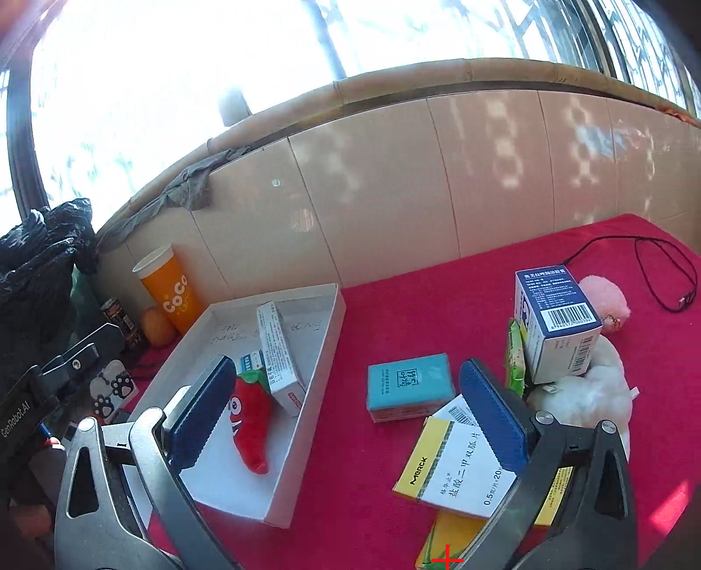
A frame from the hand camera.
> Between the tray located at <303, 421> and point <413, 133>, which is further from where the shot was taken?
When point <413, 133> and the tray located at <303, 421> are compared by camera distance, the farther is point <413, 133>.
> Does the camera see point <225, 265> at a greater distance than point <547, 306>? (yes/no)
yes
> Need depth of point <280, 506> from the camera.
Along the camera's viewing axis, point <280, 506> is 14.8 centimetres out.
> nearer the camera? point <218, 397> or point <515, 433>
From the camera's viewpoint, the closer of point <218, 397> and point <515, 433> is point <515, 433>.
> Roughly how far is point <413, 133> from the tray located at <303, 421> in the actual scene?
A straight line from point <413, 133> to the tray located at <303, 421> would be 36.4 centimetres long.
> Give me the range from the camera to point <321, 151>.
In this image, the depth of point <321, 151> is roughly 33.6 centimetres.
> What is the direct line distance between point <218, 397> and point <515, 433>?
Between point <218, 397> and point <515, 433>, the distance is 10.3 centimetres.
